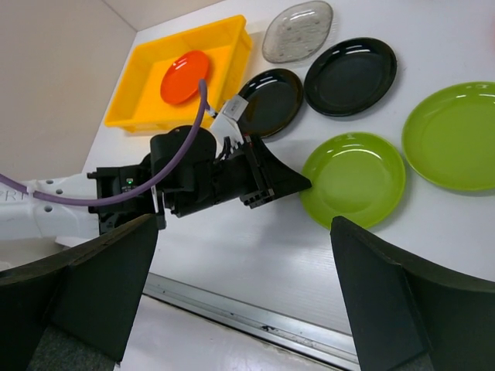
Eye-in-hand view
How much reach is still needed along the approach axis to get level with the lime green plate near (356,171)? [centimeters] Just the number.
22.0
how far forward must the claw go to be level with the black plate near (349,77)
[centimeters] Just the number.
38.1
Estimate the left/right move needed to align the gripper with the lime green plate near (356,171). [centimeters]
right by 15.5
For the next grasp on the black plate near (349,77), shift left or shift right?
right
